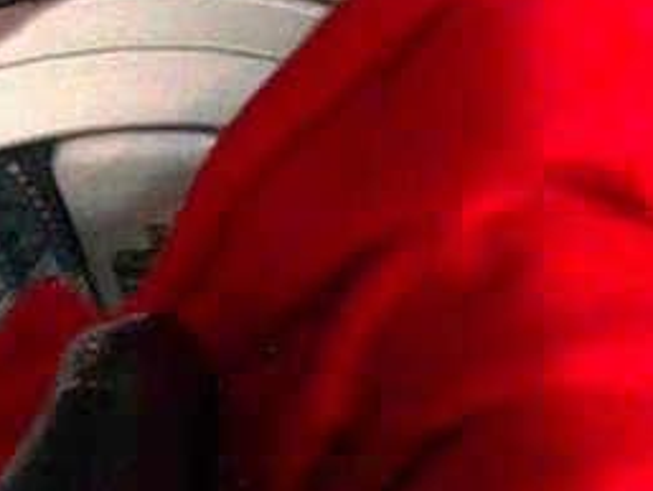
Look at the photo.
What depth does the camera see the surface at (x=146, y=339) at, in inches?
Around 3.0 inches
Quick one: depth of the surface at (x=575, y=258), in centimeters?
Around 7.1 centimeters
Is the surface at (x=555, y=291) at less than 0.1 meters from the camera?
Yep
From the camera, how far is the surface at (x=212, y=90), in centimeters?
Around 47.0 centimeters
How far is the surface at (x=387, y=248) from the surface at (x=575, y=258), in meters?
Around 0.014 meters
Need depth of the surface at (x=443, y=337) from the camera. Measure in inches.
Around 2.8 inches
